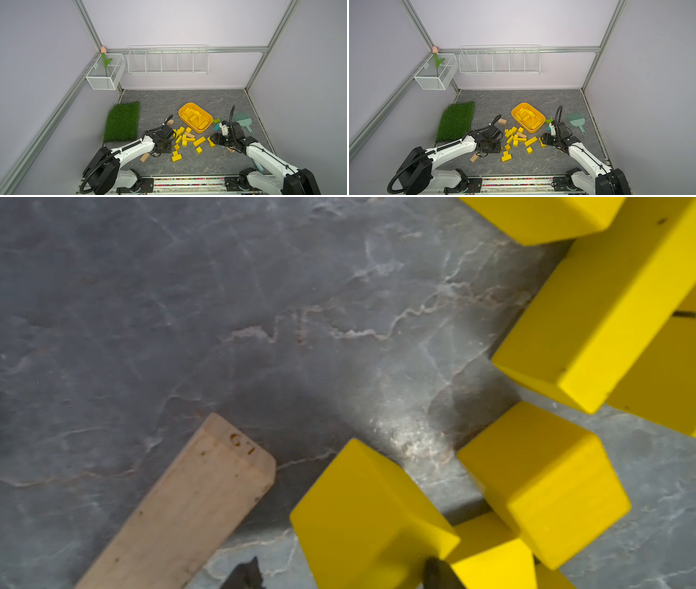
### Compute the displacement from the fingertips to the yellow cube @ (368, 531) in the end-effector frame.
Right 0.3 inches, up 0.8 inches and back 0.1 inches

